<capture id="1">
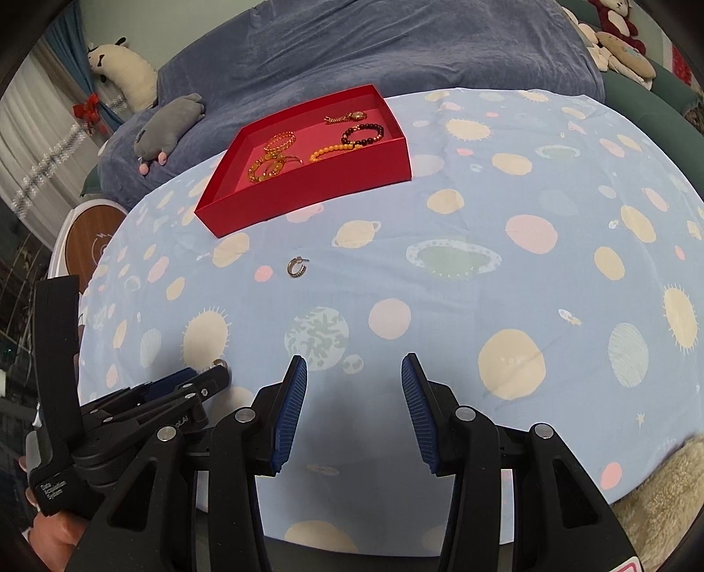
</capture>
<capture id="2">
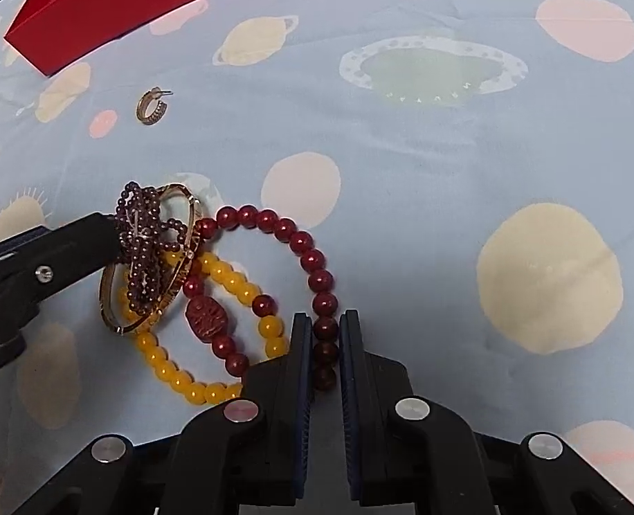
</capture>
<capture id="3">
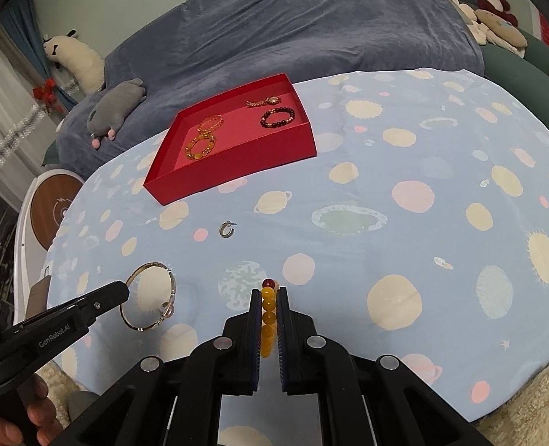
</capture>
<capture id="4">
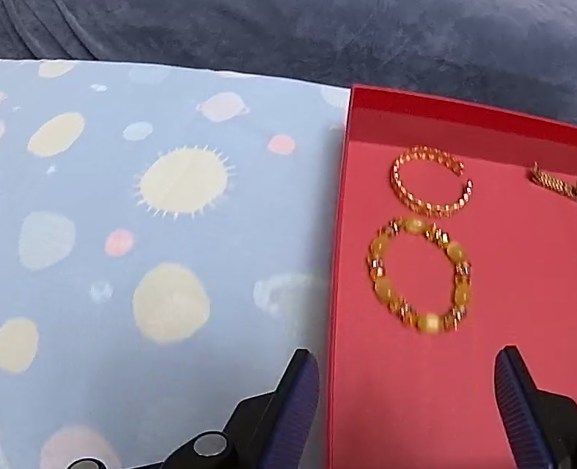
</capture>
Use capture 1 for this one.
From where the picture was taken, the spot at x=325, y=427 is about 16 cm away.
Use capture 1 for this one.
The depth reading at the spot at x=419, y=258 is 20 cm.
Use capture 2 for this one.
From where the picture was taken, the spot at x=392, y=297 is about 13 cm away.
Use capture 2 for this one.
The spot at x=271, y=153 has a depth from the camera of 16 cm.
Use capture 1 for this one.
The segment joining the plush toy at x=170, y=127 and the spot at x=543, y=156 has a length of 132 cm.
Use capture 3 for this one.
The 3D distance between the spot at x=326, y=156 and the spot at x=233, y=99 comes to 27 cm.
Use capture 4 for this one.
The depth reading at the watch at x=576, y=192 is 29 cm.
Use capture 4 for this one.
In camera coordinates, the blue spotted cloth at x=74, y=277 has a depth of 25 cm.
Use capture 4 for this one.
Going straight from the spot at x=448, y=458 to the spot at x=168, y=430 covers 13 cm.
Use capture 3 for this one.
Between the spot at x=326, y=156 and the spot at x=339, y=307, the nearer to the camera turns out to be the spot at x=339, y=307.
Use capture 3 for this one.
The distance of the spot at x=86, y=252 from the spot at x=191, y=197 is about 26 cm.
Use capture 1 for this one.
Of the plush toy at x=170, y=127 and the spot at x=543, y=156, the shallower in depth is the spot at x=543, y=156.
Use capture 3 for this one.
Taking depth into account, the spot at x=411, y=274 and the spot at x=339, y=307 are 7 cm apart.
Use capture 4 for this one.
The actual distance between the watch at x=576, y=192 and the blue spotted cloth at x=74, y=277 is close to 35 cm.
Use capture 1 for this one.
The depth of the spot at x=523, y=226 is 19 cm.
